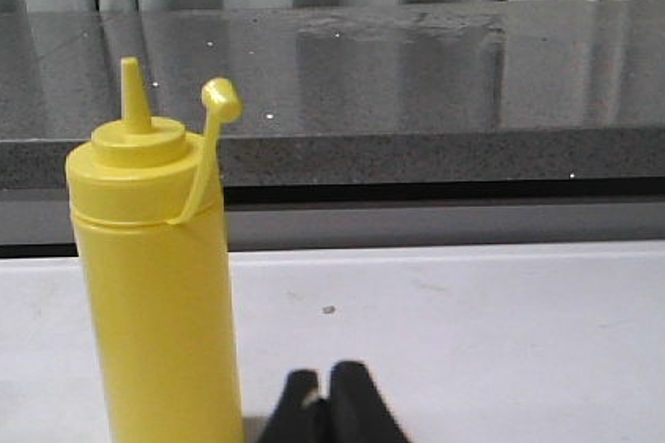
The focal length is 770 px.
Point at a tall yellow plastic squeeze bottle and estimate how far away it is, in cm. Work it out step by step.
Location: (144, 178)
Endpoints: (86, 282), (228, 280)
Size in pixels = sqrt((228 - 86)^2 + (282 - 280)^2) = 142 px
Physical size: about 5.7 cm
Depth = focal length * physical size / size in pixels = 770 * 5.7 / 142 = 30.9 cm
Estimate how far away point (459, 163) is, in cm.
57.3
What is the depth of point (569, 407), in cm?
41.9
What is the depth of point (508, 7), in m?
1.095
